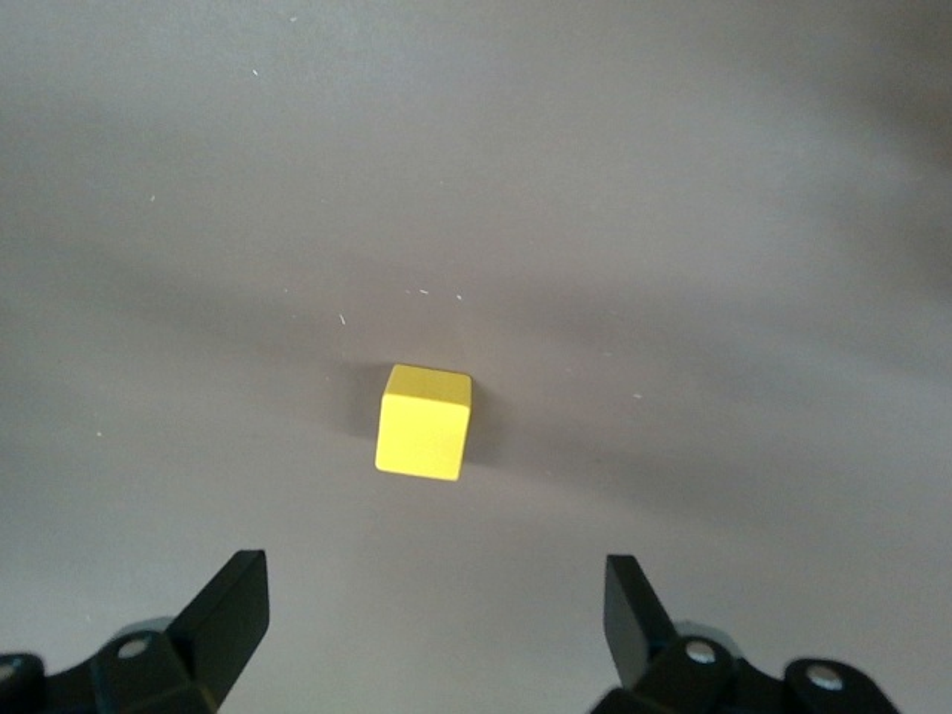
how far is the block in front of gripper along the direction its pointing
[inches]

6.4 in

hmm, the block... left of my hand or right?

Left

